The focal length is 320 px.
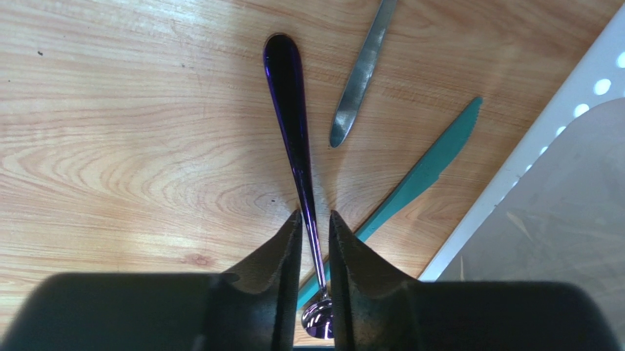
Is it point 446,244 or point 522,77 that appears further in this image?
point 446,244

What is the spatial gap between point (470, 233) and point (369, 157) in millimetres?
78

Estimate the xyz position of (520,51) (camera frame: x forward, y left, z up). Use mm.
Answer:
(107, -69, 43)

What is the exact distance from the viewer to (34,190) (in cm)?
12.4

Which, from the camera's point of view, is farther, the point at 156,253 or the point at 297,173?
the point at 156,253

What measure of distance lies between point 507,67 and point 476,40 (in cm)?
1.8

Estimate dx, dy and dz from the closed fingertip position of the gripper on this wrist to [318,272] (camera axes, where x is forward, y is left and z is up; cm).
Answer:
(2.9, -0.1, -3.4)

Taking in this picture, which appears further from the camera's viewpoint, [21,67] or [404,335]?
[21,67]

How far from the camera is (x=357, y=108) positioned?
114 mm

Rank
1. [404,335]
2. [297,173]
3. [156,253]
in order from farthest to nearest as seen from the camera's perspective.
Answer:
[156,253], [297,173], [404,335]

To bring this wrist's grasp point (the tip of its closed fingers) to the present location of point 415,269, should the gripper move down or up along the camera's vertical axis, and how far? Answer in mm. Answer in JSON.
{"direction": "down", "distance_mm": 38}

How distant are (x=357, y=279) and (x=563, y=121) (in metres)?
0.112

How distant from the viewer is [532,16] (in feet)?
0.326

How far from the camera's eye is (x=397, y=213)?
0.522 feet

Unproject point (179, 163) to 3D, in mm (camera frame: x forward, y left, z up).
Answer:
(123, 54, 6)

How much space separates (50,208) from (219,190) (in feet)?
0.234

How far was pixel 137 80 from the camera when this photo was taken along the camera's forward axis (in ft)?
0.327

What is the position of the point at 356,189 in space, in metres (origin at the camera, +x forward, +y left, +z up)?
(0.144, -0.018, -0.005)

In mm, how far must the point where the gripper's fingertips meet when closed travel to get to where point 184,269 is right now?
81

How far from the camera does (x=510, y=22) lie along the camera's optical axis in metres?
0.100

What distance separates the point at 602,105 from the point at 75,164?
200mm

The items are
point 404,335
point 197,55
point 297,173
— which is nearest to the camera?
point 404,335

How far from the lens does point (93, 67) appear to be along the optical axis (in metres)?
0.095

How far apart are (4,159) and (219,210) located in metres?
0.078

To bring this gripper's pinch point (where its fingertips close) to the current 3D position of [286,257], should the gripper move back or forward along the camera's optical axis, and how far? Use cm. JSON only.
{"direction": "back", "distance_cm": 5.9}

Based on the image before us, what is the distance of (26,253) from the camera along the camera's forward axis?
0.489 feet

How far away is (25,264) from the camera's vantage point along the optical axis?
0.154m
